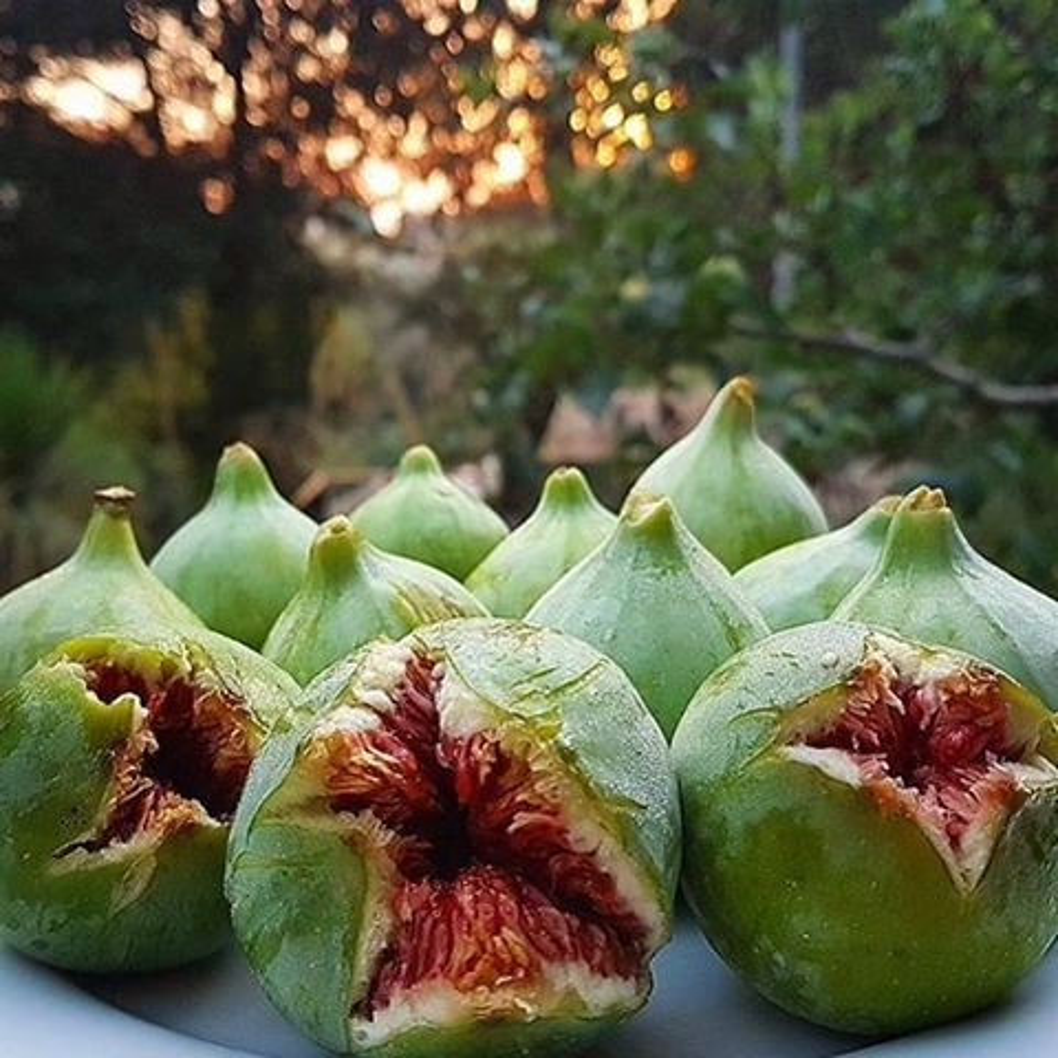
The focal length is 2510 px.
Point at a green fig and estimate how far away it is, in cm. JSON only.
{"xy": [653, 607], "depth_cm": 44.5}
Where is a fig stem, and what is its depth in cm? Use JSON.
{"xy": [111, 530], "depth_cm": 47.4}
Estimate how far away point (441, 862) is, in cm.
39.1
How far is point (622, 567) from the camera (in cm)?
45.1
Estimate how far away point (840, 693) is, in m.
0.396
